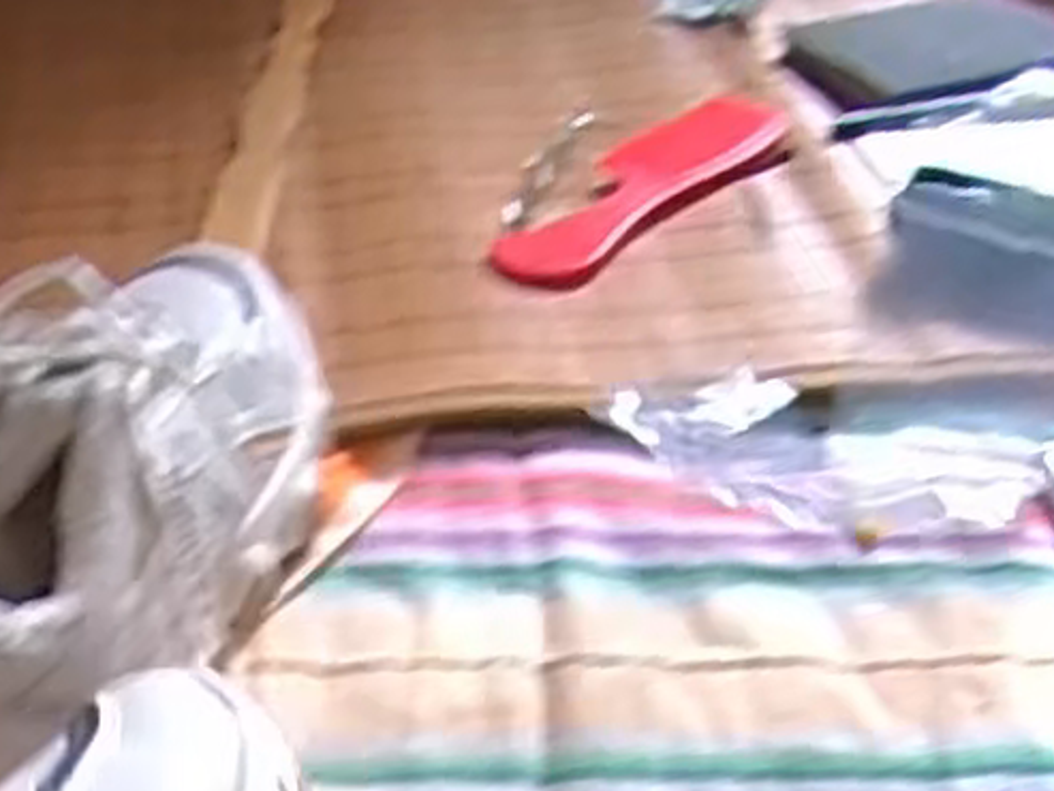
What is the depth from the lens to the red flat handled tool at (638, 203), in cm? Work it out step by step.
Opposite edges: (504, 278), (768, 104)
Physical size across the line of sight ≈ 15.2 cm
Size in pixels = √((768 − 504)² + (278 − 104)²) = 316 px
Focal length ≈ 1610 px
Distance = focal length × physical size ÷ size in pixels = 1610 × 15.2 ÷ 316 = 77.4 cm
